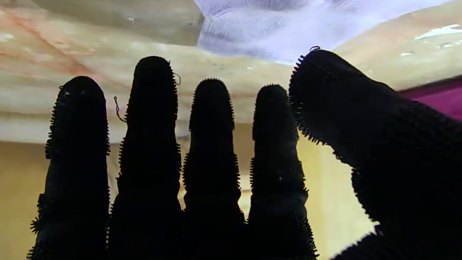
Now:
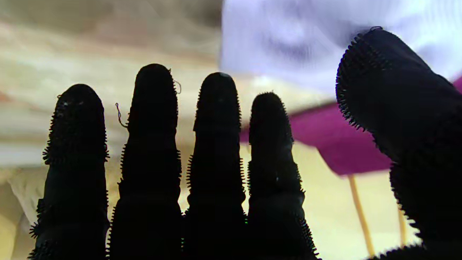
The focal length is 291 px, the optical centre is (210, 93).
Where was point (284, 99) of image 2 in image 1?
[442, 63]
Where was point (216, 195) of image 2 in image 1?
on the gripper
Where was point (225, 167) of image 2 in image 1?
on the gripper
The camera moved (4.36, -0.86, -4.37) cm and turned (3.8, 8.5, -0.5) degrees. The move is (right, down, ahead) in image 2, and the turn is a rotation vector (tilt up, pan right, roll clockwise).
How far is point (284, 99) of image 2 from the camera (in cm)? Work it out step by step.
Match in image 1: (442, 63)
Lens distortion: small
With the camera's turn undone = (442, 63) rotated by (-3.8, -8.5, 0.5) degrees = (378, 86)
Parallax in x = 378 - 284 = 94 px
Pixels from centre = 378 - 210 = 168 px
Depth = (focal length * move right - pixels from centre * move ahead) / parallax = (291 * 4.36 - 168 * (-4.37)) / 94 = (1268.76 - (-734.16)) / 94 = 2002.92 / 94 = 21.3 cm
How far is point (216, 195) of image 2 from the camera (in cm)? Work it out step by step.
Match in image 1: it moves with the camera, so can't triangulate
Depth: about 8.9 cm
